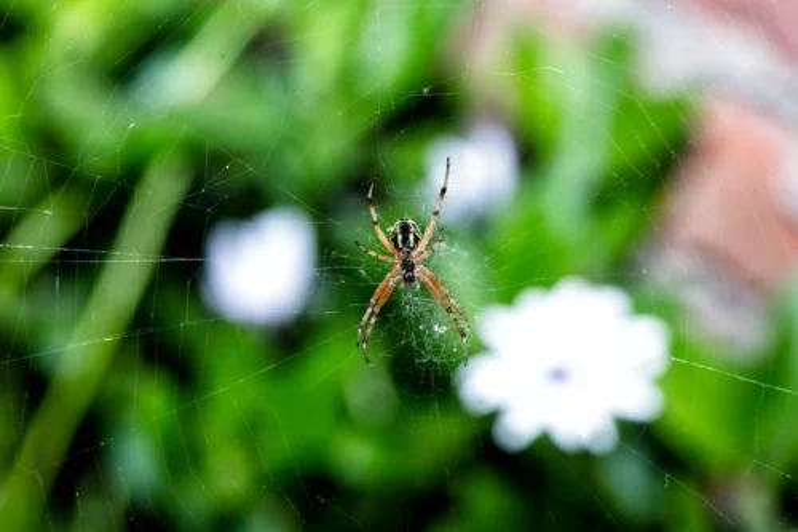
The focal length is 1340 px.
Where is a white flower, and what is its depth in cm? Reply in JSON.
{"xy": [565, 366], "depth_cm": 31.3}
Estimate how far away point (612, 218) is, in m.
0.297
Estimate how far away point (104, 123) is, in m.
0.309
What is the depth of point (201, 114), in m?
0.310
